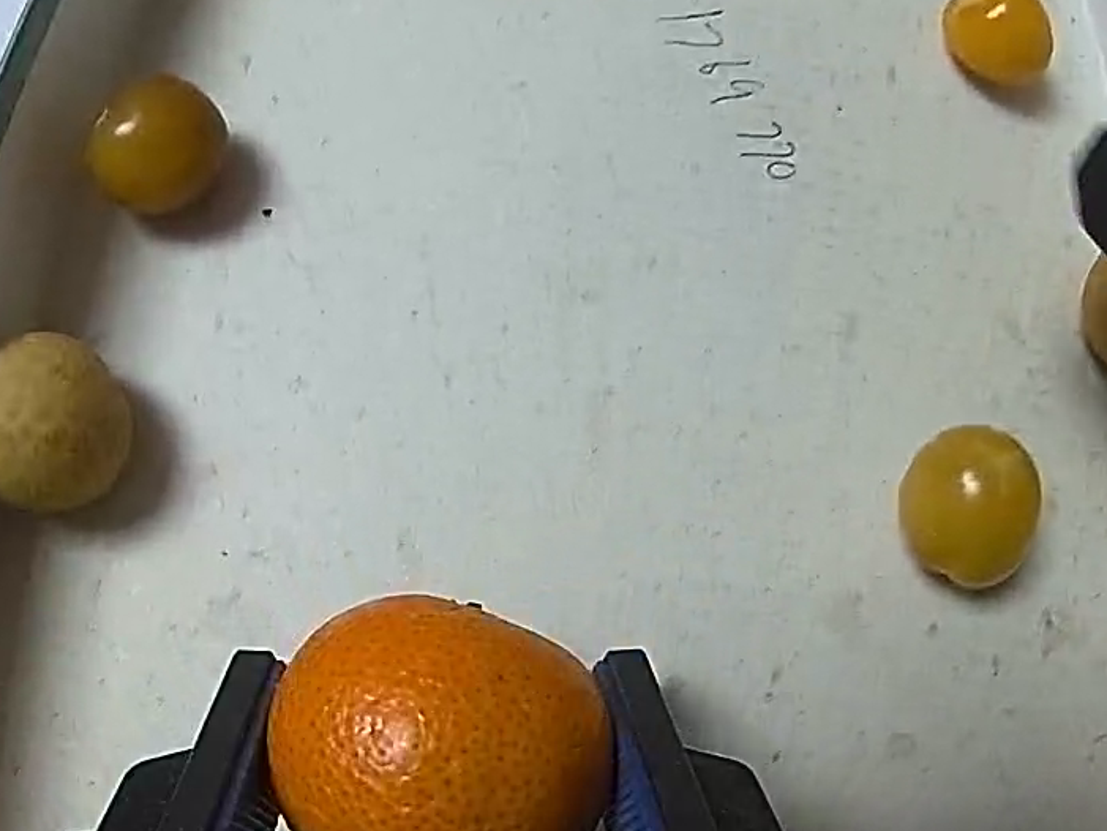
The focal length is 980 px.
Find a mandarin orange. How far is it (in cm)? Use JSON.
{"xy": [435, 741], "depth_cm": 9.2}
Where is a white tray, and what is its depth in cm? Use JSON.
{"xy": [506, 327], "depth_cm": 15.1}
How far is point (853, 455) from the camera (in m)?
0.144
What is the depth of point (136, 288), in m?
0.155
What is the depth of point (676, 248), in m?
0.154
